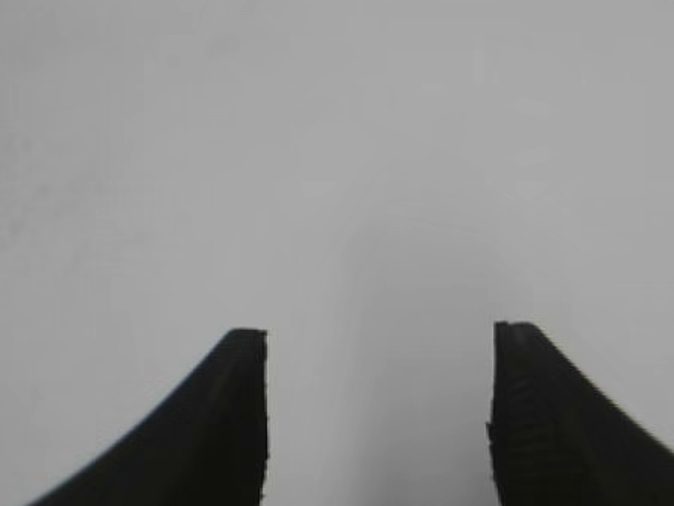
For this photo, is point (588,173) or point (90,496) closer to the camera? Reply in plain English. Of point (588,173) and point (90,496), nearest the camera position is point (90,496).
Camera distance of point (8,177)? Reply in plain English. Point (8,177) sits 45.1 cm from the camera.
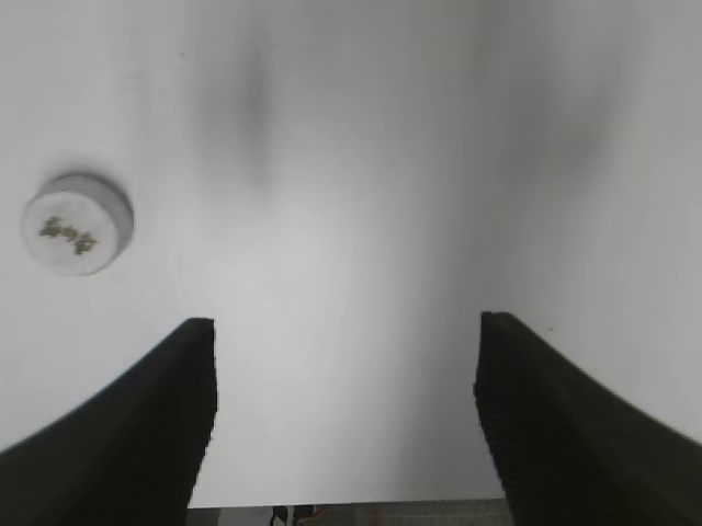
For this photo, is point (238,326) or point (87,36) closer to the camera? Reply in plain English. Of point (238,326) and point (87,36), nearest the camera position is point (87,36).
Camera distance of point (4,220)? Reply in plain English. Point (4,220) sits 16.9 cm from the camera.
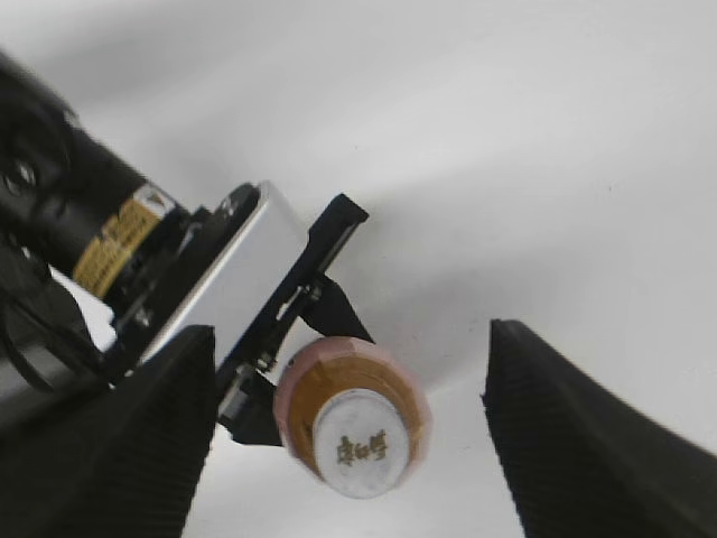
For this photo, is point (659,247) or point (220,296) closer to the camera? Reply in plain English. Of point (659,247) and point (220,296), nearest the camera position is point (220,296).
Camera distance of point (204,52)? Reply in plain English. Point (204,52) sits 42.2 cm from the camera.
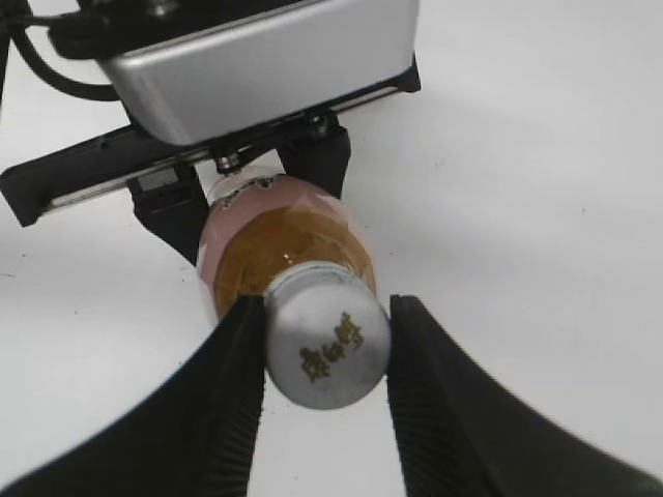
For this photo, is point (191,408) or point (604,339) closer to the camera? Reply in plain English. Of point (191,408) and point (604,339), nearest the camera position is point (191,408).
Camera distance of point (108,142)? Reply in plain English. Point (108,142) sits 18.7 cm from the camera.
